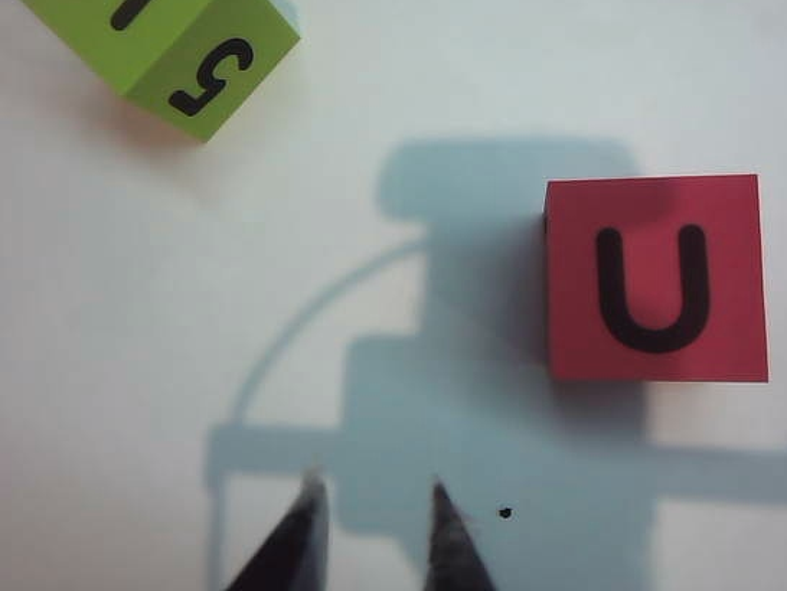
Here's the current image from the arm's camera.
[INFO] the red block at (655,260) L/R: Right.
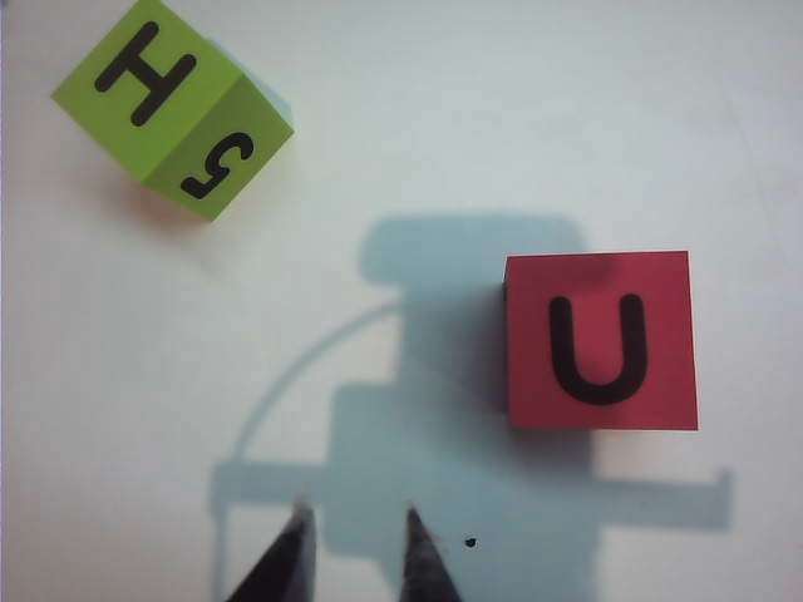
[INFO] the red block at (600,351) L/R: Right.
